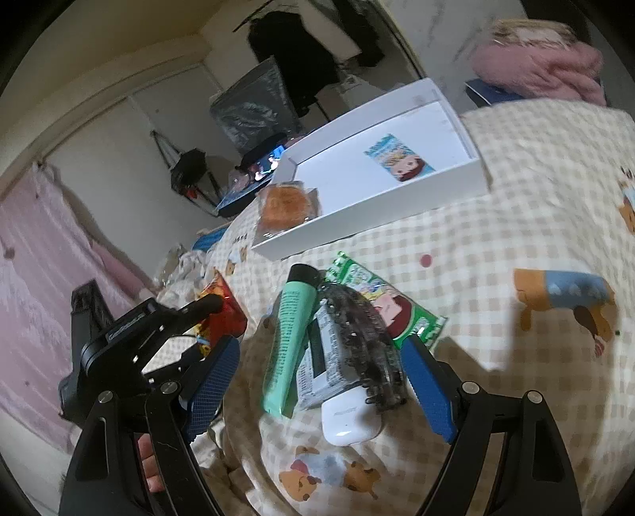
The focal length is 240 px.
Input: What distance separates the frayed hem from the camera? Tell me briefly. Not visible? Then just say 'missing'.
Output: missing
Input: Work out which of the spot at pixel x=206, y=188 and the tray at x=377, y=206 is closer to the camera. Answer in a sentence. Not visible? Then just say 'missing'.
Output: Between the spot at pixel x=206, y=188 and the tray at x=377, y=206, the one more in the foreground is the tray at x=377, y=206.
Input: Point to the green snack packet, then give the depth in centimeters. Not visible? Then just say 'missing'.
Output: x=380, y=301, 18.2 centimetres
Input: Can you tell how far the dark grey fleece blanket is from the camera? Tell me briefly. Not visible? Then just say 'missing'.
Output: missing
Input: Point to a green tube. Not visible? Then just say 'missing'.
Output: x=289, y=345
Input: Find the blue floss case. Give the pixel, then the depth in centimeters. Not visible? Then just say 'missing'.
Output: missing
